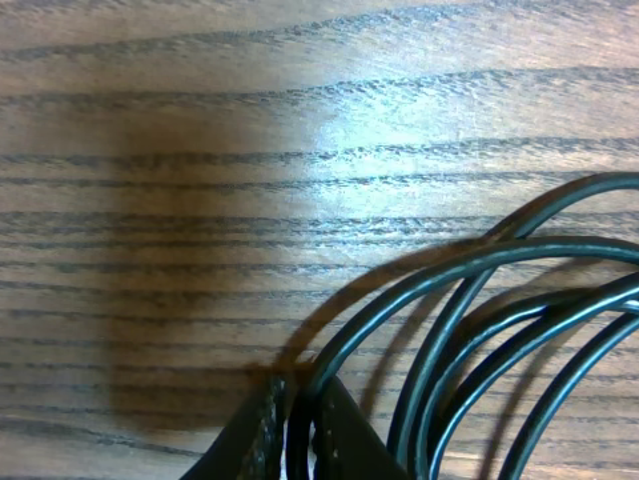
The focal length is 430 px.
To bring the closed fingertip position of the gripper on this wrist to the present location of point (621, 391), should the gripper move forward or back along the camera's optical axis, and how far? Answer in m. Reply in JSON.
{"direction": "forward", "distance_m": 0.018}

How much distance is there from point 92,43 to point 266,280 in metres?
0.058

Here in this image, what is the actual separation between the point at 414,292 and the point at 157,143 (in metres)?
0.062

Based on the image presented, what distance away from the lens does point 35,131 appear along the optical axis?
0.267 ft

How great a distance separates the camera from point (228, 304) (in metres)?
0.093

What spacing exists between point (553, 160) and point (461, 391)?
57 mm

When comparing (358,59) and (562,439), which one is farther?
(562,439)

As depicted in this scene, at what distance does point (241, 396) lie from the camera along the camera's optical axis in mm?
96

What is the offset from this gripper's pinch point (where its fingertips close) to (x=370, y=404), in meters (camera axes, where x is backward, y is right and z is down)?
(-0.007, 0.017, 0.005)

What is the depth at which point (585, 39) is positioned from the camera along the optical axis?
0.098 metres

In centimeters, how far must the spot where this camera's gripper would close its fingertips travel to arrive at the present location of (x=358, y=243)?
3.6

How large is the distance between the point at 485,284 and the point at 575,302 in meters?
0.022

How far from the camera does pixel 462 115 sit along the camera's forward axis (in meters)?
0.095

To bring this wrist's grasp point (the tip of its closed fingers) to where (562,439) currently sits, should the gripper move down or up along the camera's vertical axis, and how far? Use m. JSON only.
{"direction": "down", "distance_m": 0.017}

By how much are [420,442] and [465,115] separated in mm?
74

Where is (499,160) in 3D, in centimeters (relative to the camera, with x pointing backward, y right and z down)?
(-9.8, 4.0, -1.8)

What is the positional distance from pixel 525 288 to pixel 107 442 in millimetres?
101

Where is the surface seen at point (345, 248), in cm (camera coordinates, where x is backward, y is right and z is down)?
(-9.5, 0.6, 0.2)

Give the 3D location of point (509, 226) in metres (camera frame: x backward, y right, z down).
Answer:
(-0.101, 0.044, -0.003)

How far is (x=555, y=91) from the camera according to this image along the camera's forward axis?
0.098 metres

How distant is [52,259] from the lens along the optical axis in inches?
3.36

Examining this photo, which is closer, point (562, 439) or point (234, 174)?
point (234, 174)

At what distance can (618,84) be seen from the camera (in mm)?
100

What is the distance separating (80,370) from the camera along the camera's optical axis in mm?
89
